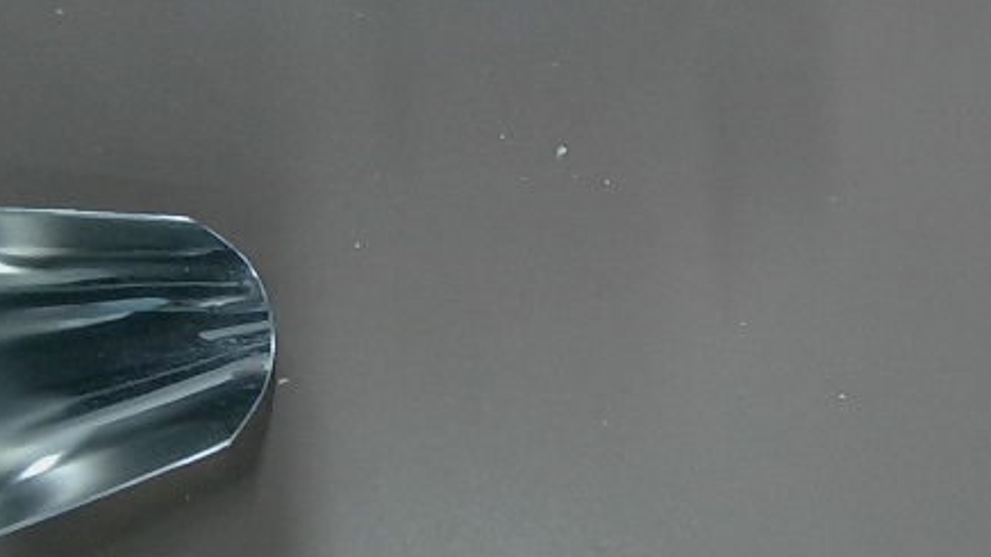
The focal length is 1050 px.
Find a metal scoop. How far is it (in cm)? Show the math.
Position in the image: (17, 364)
Edge pixels: (40, 212), (40, 519)
Size in the image = 519 - 212 = 307 px
Actual size: about 9.1 cm
Depth = focal length * actual size / size in the image = 1050 * 9.1 / 307 = 31.1 cm
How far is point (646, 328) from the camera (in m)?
0.334
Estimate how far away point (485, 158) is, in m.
0.329
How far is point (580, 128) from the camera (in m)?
0.329
